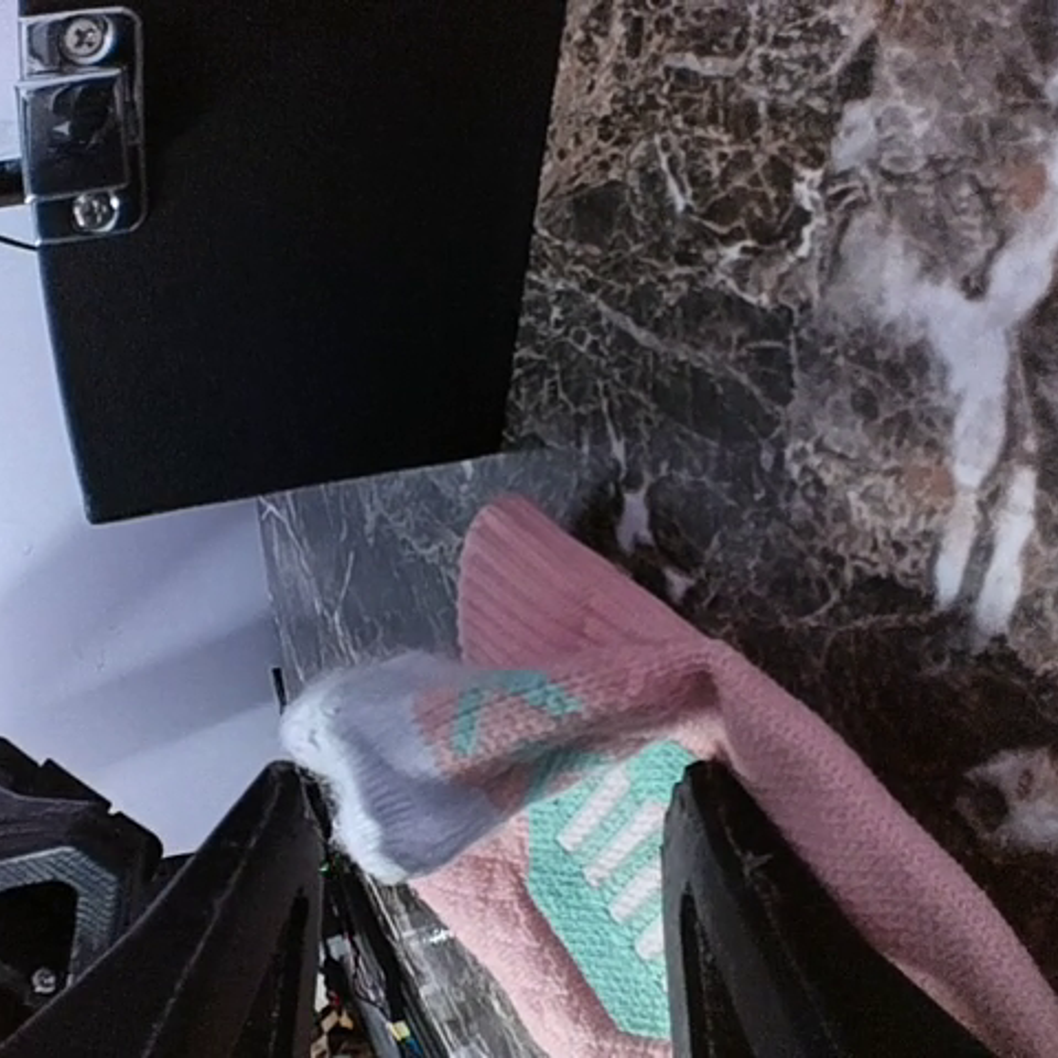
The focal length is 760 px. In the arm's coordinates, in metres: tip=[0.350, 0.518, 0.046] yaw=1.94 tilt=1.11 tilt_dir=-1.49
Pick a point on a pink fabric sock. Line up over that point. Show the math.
Pink fabric sock: pixel (583, 671)
Going straight down, the gripper lands at: (626, 756)
Offset right in the image ~ -0.007 m
Offset up in the image ~ 0.009 m
Image right, in the arm's axes = (cos(yaw), sin(yaw)) = (cos(1.94), sin(1.94)) = (-0.361, 0.933)
Image up, in the arm's axes = (-sin(yaw), cos(yaw)) = (-0.933, -0.361)
Move = offset right * image right + offset up * image up = -0.007 * (-0.361, 0.933) + 0.009 * (-0.933, -0.361) = (-0.006, -0.010) m
Target = tip + move = (0.350, 0.518) + (-0.006, -0.010) = (0.344, 0.508) m
Length of the move = sqrt((-0.006)**2 + (-0.010)**2) = 0.012 m
Lined up already (within 0.02 m)? 0.012 < 0.02, so yes
